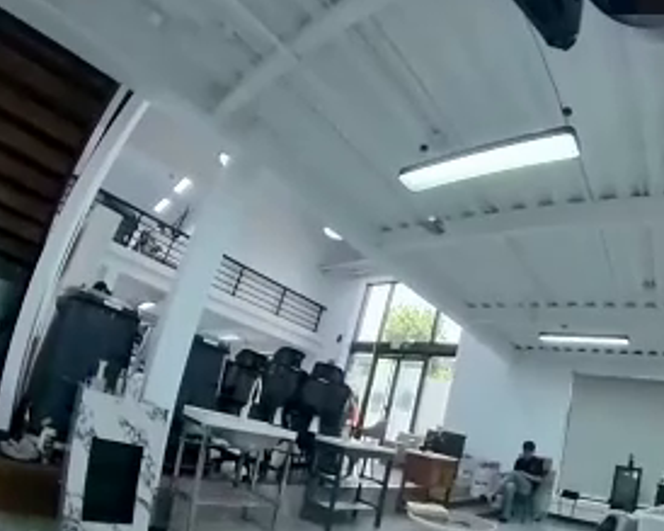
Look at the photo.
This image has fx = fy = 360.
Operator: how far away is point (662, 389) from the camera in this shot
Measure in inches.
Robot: About 130.0 inches.
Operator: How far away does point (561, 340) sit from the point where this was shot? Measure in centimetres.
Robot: About 384.1 centimetres.
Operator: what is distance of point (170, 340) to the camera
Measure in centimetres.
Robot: About 243.7 centimetres.
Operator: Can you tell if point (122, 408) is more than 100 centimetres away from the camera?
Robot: Yes.
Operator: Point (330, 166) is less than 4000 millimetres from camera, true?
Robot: Yes.
